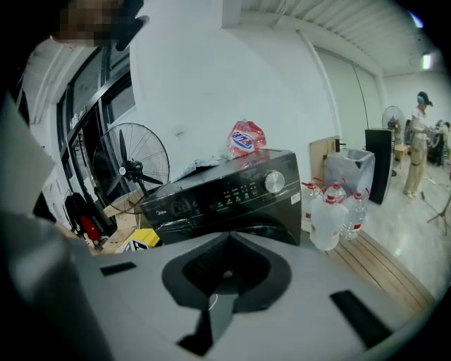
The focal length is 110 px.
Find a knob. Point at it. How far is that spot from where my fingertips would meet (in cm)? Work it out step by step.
Where the fingertips would meet: at (222, 229), depth ≈ 10.7 cm
Knob: at (274, 181), depth ≈ 29.5 cm
Ahead = object depth - fingertip depth = 29.5 - 10.7 = 18.8 cm
Right of the fingertips ≈ 13.8 cm
Down from the fingertips ≈ -4.6 cm
Distance = √(ahead² + right² + down²) = √(18.8² + 13.8² + (-4.6)²) = 23.8 cm
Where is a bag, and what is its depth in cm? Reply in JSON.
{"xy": [244, 138], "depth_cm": 54.2}
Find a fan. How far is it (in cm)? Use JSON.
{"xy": [130, 166], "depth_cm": 70.7}
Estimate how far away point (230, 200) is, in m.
0.32
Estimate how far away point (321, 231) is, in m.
0.63
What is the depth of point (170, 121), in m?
0.91
